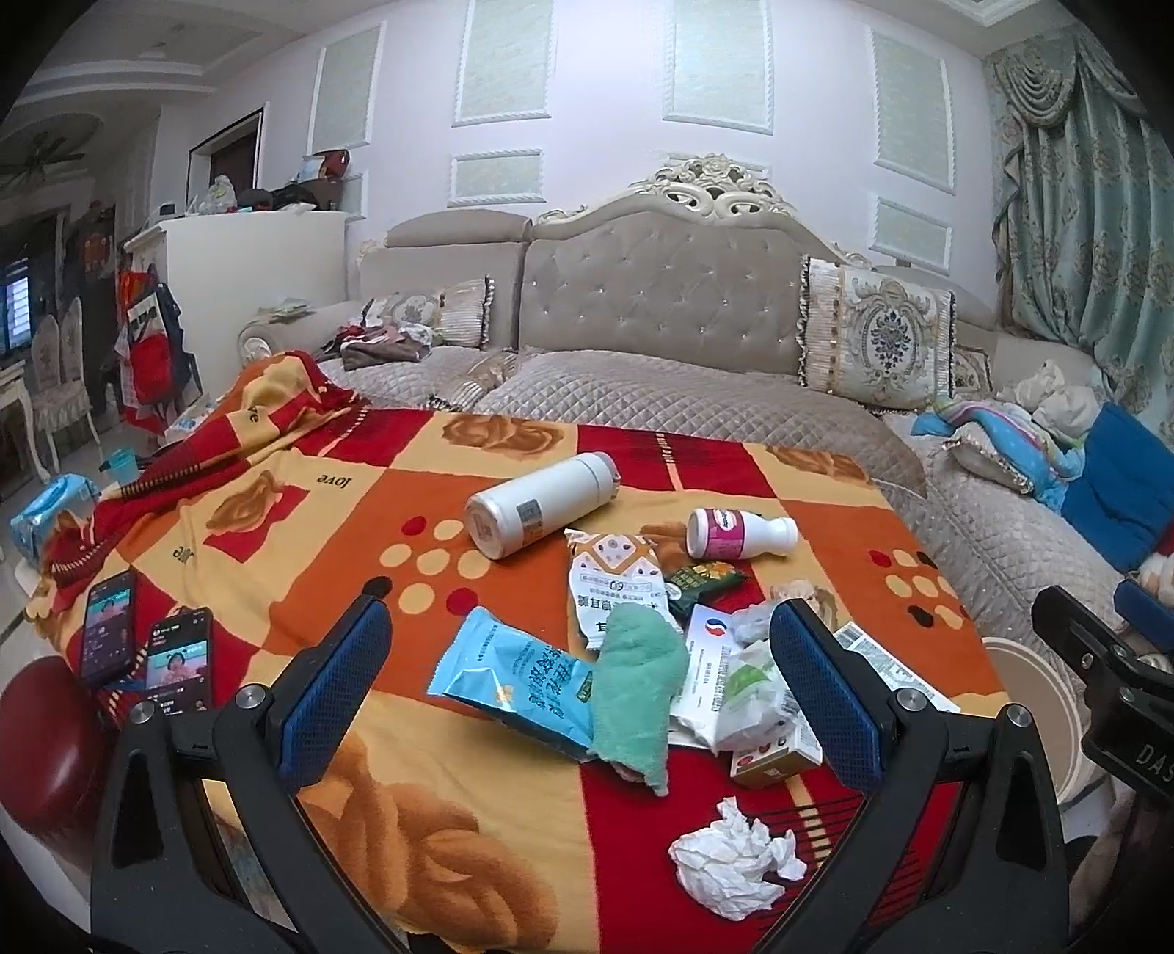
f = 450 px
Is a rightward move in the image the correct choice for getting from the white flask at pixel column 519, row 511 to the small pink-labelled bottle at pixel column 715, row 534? Yes
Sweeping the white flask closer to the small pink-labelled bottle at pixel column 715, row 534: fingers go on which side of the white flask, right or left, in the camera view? Left
